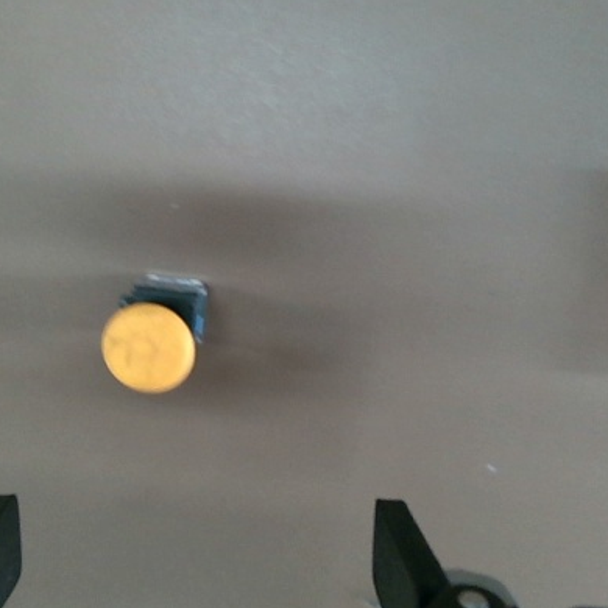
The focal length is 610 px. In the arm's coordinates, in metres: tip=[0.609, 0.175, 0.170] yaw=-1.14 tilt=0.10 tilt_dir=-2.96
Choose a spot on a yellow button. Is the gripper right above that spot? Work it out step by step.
Yellow button: at (150, 348)
Spot straight below the gripper: (227, 335)
Gap right in the image ≈ -0.030 m
Gap up in the image ≈ 0.017 m, ignoring height (the point only appears below the landing spot because of the viewpoint)
Image right, in the arm's axes = (cos(yaw), sin(yaw)) = (cos(-1.14), sin(-1.14)) = (0.418, -0.909)
Image up, in the arm's axes = (-sin(yaw), cos(yaw)) = (0.909, 0.418)
Move = gap right × image right + gap up × image up = -0.030 × (0.418, -0.909) + 0.017 × (0.909, 0.418) = (0.003, 0.034) m
New position = tip + move = (0.609, 0.175) + (0.003, 0.034) = (0.612, 0.209) m
Distance to move = √(0.003² + 0.034²) = 0.034 m
Lined up (within 0.02 m)? 0.034 ≥ 0.02, so no
